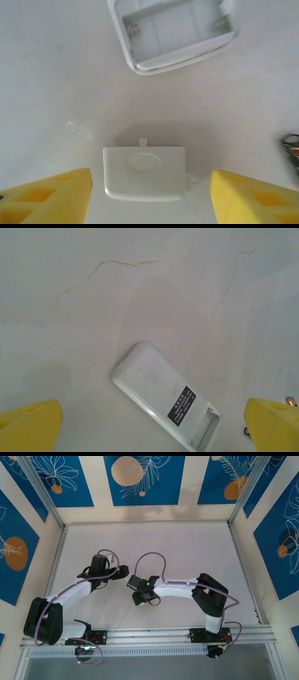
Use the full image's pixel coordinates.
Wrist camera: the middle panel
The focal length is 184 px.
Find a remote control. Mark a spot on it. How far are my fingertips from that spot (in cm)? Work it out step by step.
Where the fingertips would meet: pixel (152, 407), depth ~ 9.4 cm
Remote control: pixel (159, 388), depth ~ 17.4 cm
Ahead = object depth - fingertip depth = 17.4 - 9.4 = 8.0 cm
Right of the fingertips ~ 0.8 cm
Down from the fingertips ~ 1.2 cm
Distance = sqrt(ahead**2 + right**2 + down**2) = sqrt(8.0**2 + 0.8**2 + 1.2**2) = 8.1 cm
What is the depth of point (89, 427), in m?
0.157
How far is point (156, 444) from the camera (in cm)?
18.2
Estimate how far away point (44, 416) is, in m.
0.080
